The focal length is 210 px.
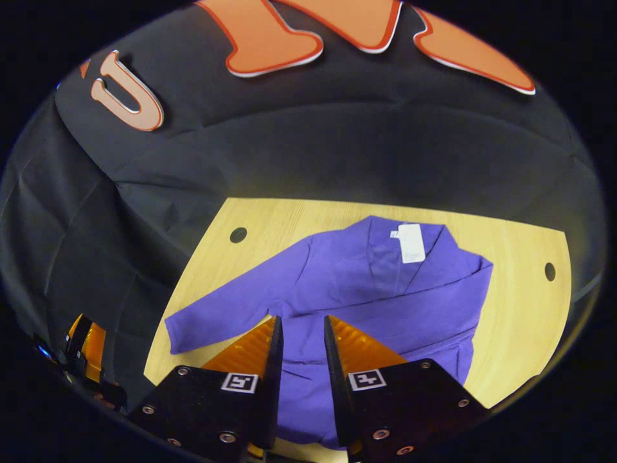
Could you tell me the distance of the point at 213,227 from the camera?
0.58m

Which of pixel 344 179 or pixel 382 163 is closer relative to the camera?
pixel 382 163

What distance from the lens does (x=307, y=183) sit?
0.45 m

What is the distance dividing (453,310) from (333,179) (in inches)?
14.71

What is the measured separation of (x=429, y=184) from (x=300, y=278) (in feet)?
1.08

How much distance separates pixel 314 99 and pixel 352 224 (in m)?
0.33

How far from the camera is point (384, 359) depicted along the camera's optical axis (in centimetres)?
7.9

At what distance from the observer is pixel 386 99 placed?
179 millimetres

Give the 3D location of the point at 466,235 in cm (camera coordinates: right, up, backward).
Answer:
(37.0, -0.7, -37.9)

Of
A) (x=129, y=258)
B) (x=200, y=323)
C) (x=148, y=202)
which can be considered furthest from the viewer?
(x=129, y=258)

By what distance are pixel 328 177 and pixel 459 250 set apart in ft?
1.08

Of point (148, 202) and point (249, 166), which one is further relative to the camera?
point (148, 202)

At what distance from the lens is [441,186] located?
32.8cm

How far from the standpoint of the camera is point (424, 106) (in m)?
0.17

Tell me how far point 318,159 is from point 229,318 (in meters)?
0.40

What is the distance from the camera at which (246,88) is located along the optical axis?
7.68 inches

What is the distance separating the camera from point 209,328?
0.37 meters

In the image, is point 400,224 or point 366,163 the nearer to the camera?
point 366,163

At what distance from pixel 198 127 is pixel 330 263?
0.39 m

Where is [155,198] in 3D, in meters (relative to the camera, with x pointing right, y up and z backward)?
(-0.504, 0.130, -0.538)

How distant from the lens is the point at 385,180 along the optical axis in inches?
14.37

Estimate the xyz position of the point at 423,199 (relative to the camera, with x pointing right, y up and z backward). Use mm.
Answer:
(253, 80, -400)

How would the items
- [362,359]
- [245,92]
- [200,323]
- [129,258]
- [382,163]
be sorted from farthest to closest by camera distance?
[129,258]
[200,323]
[382,163]
[245,92]
[362,359]
